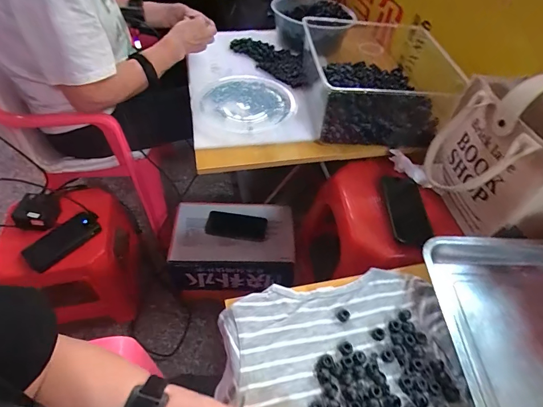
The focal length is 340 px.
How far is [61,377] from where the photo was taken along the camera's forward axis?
0.322m

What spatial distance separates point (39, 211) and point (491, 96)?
938 mm

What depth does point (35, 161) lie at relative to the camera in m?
0.804

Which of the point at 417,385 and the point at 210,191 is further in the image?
the point at 210,191

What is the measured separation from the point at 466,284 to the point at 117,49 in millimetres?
826

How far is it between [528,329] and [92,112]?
859mm

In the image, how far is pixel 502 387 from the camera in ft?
1.335

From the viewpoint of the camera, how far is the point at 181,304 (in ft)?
3.230

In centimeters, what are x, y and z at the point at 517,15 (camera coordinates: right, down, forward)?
(99.8, -76.4, 138.5)

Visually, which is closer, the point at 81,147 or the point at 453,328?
the point at 453,328

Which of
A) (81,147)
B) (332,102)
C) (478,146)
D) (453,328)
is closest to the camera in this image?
(453,328)

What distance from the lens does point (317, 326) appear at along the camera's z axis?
43.3 cm

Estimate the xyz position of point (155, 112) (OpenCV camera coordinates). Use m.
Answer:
(-0.301, -0.237, 0.887)

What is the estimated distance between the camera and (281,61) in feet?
2.983

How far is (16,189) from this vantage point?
1.206m

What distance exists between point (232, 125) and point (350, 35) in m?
0.496

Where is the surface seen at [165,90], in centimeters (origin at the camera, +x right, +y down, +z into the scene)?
(-26.3, -28.0, 84.4)

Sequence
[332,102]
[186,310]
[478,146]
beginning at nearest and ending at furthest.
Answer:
[478,146] → [332,102] → [186,310]

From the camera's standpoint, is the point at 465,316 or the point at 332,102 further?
the point at 332,102

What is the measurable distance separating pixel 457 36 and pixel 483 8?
13.0 cm

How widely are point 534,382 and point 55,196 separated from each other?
3.277 ft

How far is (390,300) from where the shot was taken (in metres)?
0.460

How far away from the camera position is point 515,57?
1469mm
